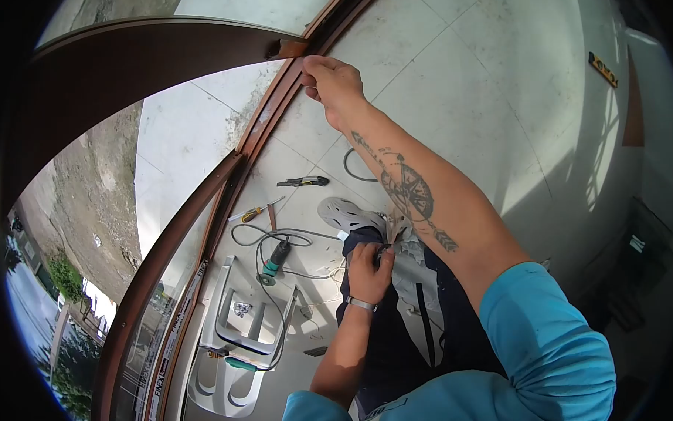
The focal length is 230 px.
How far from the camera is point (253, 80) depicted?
55.0 centimetres

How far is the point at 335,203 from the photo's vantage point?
2.529 ft

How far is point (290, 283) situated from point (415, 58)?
1.153 meters

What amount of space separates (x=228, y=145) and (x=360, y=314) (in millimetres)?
653

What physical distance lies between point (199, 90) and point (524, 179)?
1.241m

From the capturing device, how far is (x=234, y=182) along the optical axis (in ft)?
2.424

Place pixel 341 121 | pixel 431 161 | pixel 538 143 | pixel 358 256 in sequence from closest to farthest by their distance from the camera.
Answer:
pixel 431 161
pixel 341 121
pixel 358 256
pixel 538 143

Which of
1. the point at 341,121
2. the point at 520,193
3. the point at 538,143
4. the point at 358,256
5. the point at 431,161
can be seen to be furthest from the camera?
the point at 520,193

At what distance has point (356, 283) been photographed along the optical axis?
38.6cm

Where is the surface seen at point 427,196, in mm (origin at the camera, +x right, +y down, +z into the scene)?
(89, -13, 213)

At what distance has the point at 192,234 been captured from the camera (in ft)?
3.265

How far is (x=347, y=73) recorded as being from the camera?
0.258 meters

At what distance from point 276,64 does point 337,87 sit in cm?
40.6

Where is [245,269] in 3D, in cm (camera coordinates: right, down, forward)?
(-49.9, 32.3, 114.7)

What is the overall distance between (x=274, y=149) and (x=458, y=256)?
634 mm

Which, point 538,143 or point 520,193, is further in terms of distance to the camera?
point 520,193

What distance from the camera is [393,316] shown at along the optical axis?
0.548 m

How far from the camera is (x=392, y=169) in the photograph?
0.770 feet

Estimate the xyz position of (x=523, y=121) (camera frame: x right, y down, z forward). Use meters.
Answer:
(0.625, -0.298, 0.529)

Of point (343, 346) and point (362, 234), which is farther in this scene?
point (362, 234)

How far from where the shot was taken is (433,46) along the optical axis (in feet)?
1.487

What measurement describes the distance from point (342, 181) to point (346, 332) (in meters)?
0.501

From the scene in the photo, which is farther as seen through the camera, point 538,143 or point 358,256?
point 538,143
